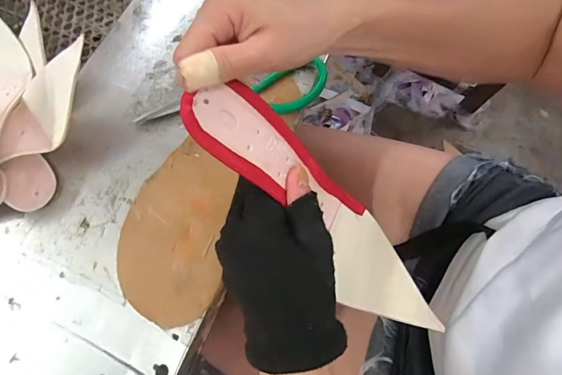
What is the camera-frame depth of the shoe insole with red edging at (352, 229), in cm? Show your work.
Opposite edges: (208, 89), (422, 328)
Real span parallel to the image plane ≈ 21.9 cm
Apparent span = √((422 - 208)² + (328 - 89)²) = 321 px
Focal length ≈ 360 px
Distance from the camera = focal length · real span / apparent span = 360 · 21.9 / 321 = 24.6 cm
